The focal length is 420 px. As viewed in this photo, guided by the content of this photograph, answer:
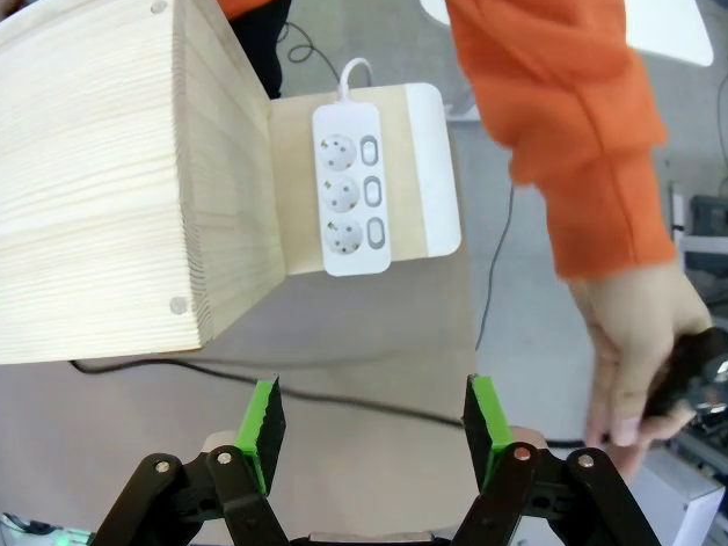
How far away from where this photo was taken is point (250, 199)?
0.31 metres

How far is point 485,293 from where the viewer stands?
4.821 ft

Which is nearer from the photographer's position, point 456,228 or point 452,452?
point 456,228

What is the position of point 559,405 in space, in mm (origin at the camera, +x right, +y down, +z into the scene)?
(792, 533, 1515)

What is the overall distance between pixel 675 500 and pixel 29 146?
1.89 m

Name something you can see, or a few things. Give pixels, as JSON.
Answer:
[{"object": "cable", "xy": [341, 400]}]

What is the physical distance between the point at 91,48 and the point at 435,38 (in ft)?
4.96

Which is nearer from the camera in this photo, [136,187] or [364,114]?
[136,187]

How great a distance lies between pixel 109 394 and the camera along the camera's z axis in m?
0.51

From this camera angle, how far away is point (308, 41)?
4.470ft

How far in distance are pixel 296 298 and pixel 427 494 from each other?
1.113 feet

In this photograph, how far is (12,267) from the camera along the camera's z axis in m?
0.16

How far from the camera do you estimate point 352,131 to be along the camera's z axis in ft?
1.33

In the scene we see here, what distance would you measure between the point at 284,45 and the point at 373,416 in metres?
1.34

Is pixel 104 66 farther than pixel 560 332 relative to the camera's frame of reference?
No

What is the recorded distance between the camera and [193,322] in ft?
0.55

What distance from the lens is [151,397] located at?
0.51m

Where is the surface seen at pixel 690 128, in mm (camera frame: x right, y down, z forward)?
(1550, -698, 1473)
